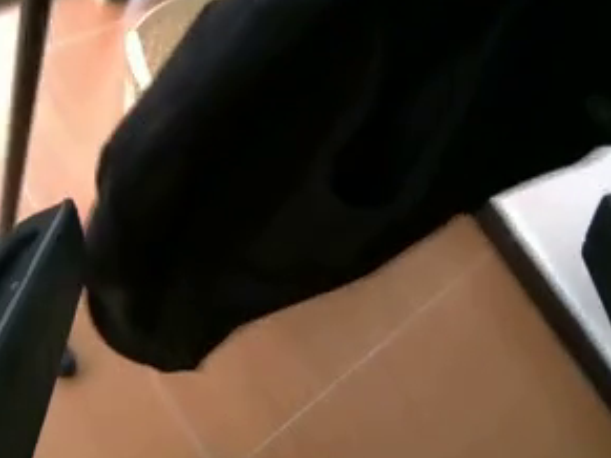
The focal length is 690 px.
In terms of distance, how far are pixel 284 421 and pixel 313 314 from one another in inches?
9.01

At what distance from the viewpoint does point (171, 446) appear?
1.133 meters

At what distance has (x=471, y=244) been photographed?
5.216 ft

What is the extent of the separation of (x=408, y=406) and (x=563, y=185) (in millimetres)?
554

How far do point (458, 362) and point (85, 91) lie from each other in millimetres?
959

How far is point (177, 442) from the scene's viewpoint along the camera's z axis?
1140 millimetres

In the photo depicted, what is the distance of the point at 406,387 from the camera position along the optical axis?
1.372m

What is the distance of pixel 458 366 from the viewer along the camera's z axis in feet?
4.737

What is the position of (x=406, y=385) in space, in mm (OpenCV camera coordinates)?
(205, 319, 1374)

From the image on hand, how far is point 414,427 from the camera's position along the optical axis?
1.343 metres

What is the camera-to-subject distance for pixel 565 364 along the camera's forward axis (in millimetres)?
1561

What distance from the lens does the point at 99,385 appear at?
3.693ft

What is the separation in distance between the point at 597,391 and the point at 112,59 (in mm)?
1311

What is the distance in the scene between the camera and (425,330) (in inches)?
56.95

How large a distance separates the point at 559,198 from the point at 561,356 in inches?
15.71

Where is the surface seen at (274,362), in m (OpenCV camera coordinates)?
(-0.061, 0.253, 1.277)

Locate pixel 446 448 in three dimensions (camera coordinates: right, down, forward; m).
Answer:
(0.283, 0.443, 1.353)
